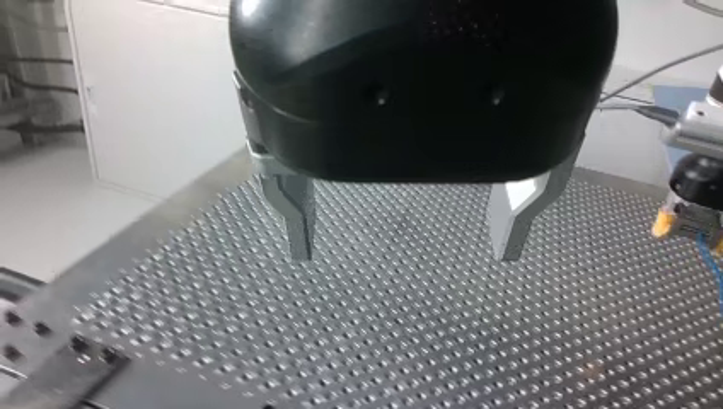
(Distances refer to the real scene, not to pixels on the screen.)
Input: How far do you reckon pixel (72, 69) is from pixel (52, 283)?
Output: around 181.7 cm
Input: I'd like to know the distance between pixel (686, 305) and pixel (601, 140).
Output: around 73.9 cm
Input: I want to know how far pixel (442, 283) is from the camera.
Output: around 57.0 cm
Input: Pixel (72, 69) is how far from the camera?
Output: around 197.8 cm
